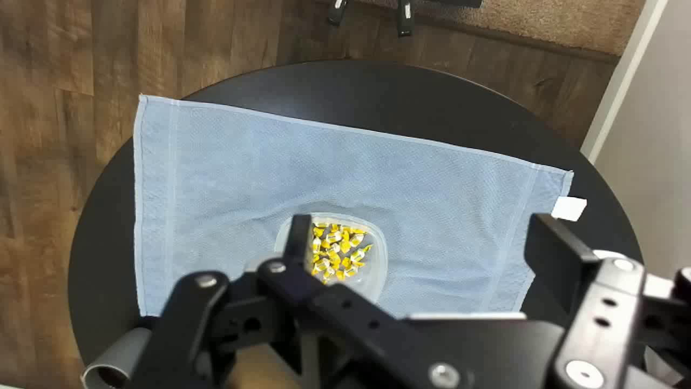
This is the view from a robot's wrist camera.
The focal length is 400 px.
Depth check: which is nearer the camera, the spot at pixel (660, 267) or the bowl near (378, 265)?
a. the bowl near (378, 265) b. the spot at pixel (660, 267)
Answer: a. the bowl near (378, 265)
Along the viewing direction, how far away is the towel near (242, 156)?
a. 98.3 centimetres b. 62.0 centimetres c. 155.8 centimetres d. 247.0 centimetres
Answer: b. 62.0 centimetres
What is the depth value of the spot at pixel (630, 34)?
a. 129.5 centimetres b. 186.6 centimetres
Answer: a. 129.5 centimetres
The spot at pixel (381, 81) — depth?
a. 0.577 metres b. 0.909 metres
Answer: a. 0.577 metres
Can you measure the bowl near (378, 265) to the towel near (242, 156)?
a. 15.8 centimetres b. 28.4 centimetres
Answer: b. 28.4 centimetres
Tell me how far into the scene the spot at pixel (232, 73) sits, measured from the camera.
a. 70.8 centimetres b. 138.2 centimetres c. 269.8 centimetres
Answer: b. 138.2 centimetres
